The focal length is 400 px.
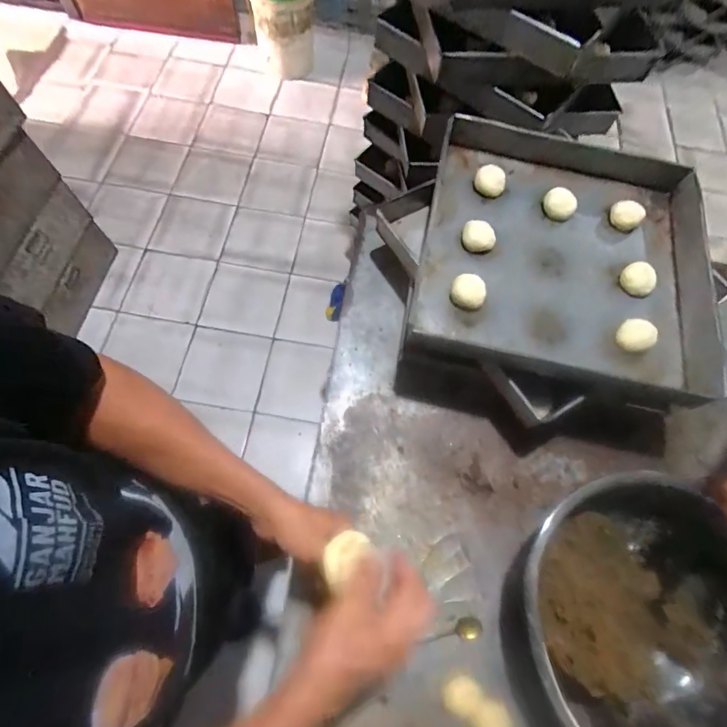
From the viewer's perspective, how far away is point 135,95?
2.079 meters

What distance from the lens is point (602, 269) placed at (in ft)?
2.321

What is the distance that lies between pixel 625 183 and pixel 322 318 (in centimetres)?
112.3

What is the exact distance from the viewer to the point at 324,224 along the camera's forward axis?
1829 millimetres

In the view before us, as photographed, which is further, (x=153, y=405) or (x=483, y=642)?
(x=483, y=642)

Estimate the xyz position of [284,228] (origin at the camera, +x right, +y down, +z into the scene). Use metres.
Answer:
(-0.352, -0.604, 1.806)

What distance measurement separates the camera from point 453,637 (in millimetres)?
577

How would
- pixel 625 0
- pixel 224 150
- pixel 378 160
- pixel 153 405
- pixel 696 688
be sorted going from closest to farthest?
pixel 153 405 < pixel 696 688 < pixel 625 0 < pixel 378 160 < pixel 224 150

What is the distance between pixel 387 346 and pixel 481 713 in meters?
0.564

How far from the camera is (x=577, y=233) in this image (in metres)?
0.731

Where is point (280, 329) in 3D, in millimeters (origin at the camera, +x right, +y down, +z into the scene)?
(-341, -136, 1640)

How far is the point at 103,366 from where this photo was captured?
38.0cm

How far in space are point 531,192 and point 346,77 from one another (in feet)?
6.332

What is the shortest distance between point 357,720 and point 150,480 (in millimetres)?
433

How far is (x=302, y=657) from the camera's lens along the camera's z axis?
34.2 centimetres

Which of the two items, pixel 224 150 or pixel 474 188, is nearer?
pixel 474 188

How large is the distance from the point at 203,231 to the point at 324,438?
1.450 m

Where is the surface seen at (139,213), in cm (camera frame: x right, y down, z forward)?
(-94.2, -62.9, 169.8)

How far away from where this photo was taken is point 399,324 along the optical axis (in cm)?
76.5

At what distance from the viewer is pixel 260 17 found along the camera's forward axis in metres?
1.941

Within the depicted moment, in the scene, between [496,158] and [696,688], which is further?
[496,158]

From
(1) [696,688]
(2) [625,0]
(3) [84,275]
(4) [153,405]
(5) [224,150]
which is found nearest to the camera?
(4) [153,405]

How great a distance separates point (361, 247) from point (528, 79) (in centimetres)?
52.0
